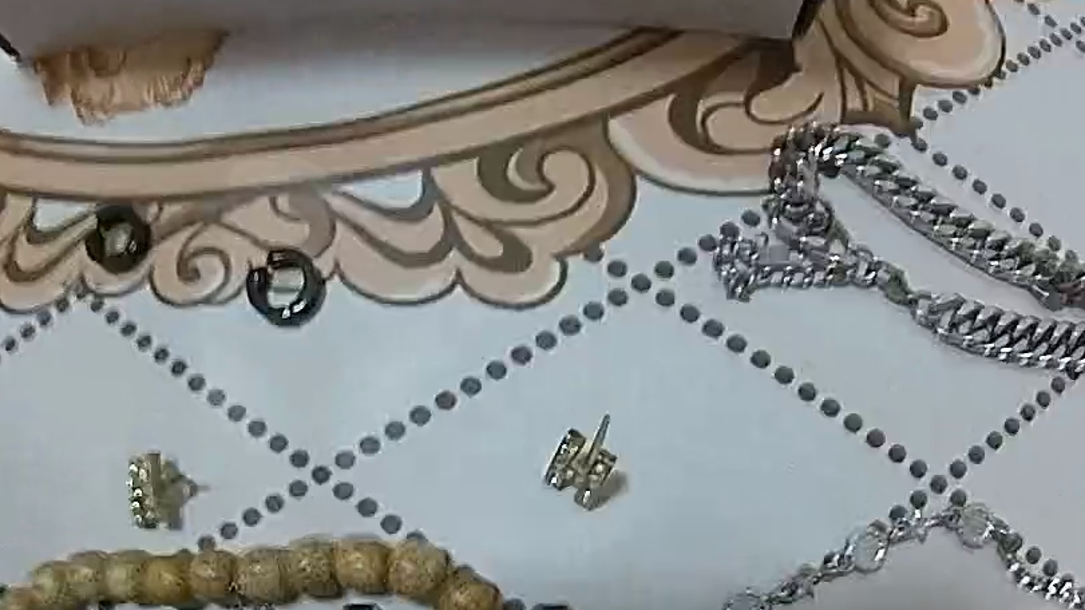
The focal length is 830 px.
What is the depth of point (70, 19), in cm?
14.9
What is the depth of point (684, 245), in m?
0.14
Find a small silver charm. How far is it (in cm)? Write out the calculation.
Position in the image: (582, 468)
Edge pixels: (571, 490), (609, 420)
Apparent span = sqrt((609 - 571)^2 + (490 - 420)^2) = 80 px
True span ≈ 1.3 cm
Distance = focal length * true span / apparent span = 830 * 1.3 / 80 = 13.5 cm
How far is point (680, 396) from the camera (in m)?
0.13
